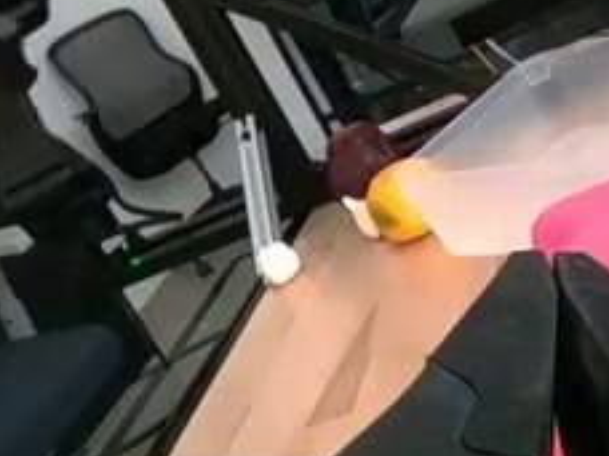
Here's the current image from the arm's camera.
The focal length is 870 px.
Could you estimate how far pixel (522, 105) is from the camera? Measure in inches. about 25.7 in
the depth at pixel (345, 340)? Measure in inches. about 22.5 in
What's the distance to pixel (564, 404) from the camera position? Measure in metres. about 0.088 m
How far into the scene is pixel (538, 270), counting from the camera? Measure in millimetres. about 97 mm
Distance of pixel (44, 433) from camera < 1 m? no
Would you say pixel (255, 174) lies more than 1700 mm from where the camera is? no
